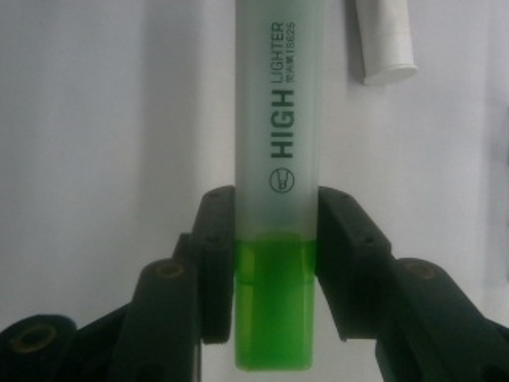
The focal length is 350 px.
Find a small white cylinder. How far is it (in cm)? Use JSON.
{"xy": [392, 67], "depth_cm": 17.1}
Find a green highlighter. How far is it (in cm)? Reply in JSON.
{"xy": [279, 24], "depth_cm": 7.5}
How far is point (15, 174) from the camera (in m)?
0.132
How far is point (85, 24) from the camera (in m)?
0.142
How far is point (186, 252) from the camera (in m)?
0.072
